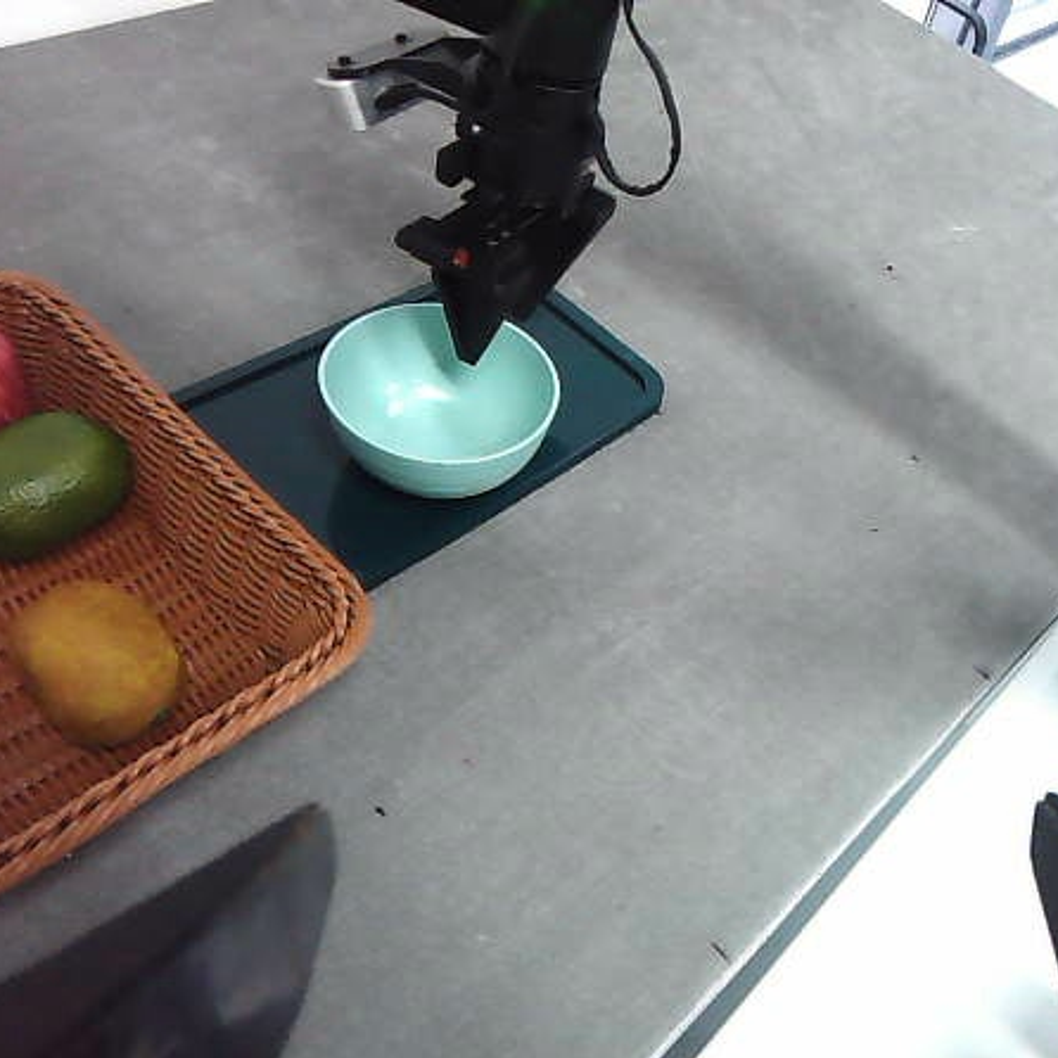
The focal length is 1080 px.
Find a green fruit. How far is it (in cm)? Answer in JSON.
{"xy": [36, 487], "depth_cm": 47.2}
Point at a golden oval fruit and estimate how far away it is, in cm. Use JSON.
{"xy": [98, 663], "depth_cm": 42.8}
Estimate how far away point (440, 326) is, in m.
0.601
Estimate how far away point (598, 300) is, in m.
0.723
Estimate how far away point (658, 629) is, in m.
0.562
